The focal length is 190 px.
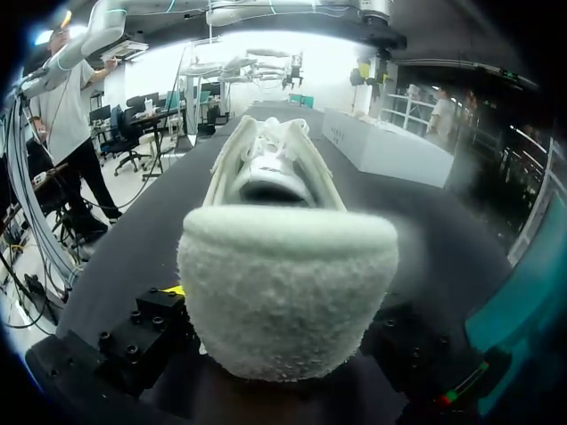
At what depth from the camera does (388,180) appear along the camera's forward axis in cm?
34.7

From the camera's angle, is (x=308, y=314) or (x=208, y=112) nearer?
(x=308, y=314)

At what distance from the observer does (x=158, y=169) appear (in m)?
2.017

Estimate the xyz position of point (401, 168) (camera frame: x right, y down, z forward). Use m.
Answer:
(0.264, -0.097, 0.353)

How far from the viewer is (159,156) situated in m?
1.648

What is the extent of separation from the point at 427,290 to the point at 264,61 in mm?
2533

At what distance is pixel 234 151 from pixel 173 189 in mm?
198

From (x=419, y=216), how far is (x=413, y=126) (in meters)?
4.192

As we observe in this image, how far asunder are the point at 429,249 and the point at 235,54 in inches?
64.03

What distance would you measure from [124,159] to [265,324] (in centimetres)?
342.1

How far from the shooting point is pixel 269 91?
344.6cm

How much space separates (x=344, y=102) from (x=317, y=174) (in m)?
4.739

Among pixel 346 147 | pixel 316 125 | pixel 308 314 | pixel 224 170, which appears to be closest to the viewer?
pixel 308 314

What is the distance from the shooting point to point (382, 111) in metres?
3.822

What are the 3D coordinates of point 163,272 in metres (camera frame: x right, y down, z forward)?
(-0.104, 0.052, 0.134)

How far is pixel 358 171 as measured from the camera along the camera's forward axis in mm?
362

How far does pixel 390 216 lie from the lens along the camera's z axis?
0.237 metres

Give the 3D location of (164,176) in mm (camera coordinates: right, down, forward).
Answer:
(-209, -63, 280)

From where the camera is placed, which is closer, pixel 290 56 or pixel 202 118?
pixel 290 56

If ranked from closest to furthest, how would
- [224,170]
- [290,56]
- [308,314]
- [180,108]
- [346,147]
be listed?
[308,314], [224,170], [346,147], [290,56], [180,108]

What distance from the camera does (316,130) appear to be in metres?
0.698

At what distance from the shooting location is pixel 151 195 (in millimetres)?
230

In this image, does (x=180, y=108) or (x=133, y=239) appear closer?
(x=133, y=239)
